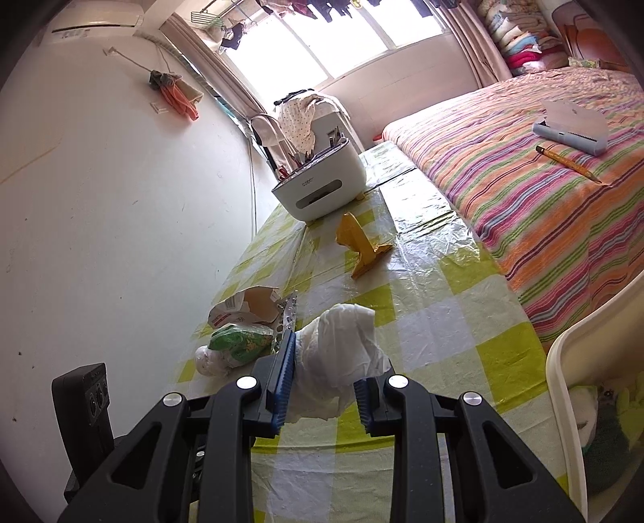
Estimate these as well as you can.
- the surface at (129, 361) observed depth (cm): 49
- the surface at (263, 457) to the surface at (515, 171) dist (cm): 46
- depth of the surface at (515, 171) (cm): 25
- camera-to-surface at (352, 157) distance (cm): 47
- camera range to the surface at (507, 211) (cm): 23
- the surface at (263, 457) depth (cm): 17
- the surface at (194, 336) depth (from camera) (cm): 48
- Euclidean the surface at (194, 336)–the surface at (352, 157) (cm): 51
